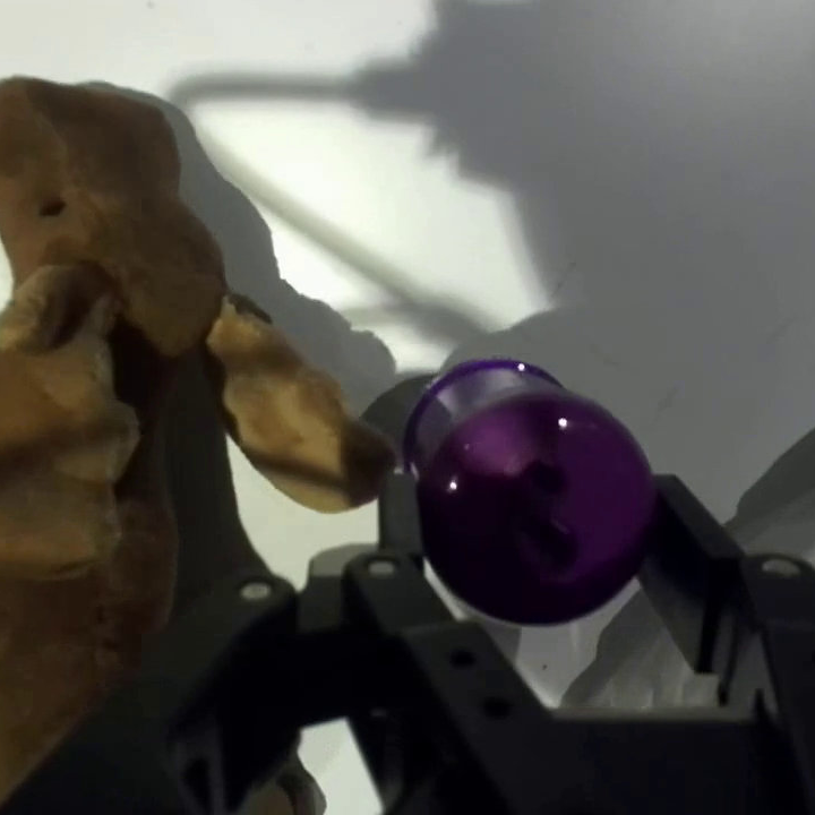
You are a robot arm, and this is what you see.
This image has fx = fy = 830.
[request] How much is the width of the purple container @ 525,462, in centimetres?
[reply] ~4.2 centimetres
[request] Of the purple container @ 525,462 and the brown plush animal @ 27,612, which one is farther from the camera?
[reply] the brown plush animal
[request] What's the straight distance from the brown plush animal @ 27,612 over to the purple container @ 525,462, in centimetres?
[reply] ~11.1 centimetres
